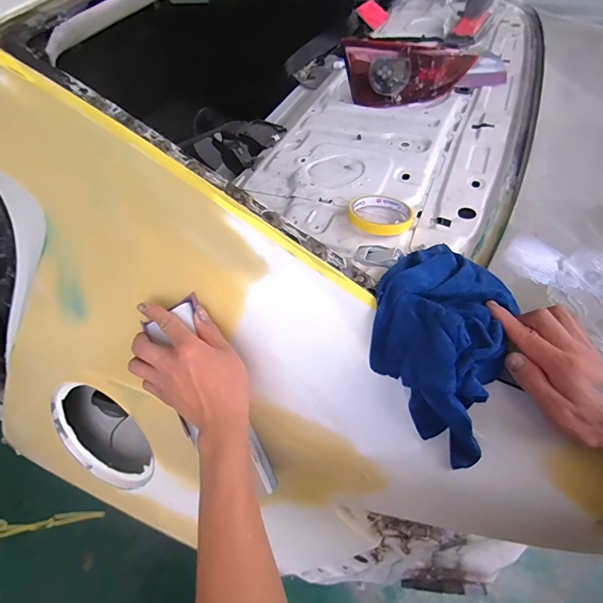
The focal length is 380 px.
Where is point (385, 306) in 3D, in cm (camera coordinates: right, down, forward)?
(8.9, 0.5, 39.6)

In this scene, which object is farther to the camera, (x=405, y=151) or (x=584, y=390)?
(x=405, y=151)

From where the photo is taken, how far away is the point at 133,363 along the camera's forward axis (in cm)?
40.0

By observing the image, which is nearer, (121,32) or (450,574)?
(450,574)

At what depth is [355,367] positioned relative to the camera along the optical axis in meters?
0.408

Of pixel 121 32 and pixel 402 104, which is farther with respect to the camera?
pixel 121 32

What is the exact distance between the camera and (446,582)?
0.557m

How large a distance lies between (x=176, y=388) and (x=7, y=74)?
0.395m

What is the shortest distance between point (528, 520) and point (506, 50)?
0.928m

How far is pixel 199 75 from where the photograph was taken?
4.409 feet

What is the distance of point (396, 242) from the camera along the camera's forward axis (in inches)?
19.41

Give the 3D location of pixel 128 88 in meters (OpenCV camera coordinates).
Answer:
(-0.596, -0.735, 1.301)

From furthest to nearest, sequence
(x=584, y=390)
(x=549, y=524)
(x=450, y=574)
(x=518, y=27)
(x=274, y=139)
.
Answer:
(x=518, y=27)
(x=274, y=139)
(x=450, y=574)
(x=549, y=524)
(x=584, y=390)

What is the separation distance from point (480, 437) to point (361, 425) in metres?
0.122

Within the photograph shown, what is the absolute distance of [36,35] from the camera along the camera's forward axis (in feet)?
1.519

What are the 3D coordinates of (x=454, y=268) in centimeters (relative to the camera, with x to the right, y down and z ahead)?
(17.1, -3.7, 42.1)

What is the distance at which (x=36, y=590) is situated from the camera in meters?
1.328

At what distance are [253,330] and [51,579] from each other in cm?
163.8

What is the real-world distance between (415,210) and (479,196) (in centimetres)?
9.5

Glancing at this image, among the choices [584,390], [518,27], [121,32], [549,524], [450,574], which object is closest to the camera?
[584,390]

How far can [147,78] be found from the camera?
4.288 feet

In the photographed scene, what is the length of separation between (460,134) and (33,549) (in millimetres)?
1916

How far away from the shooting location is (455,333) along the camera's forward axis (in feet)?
1.162
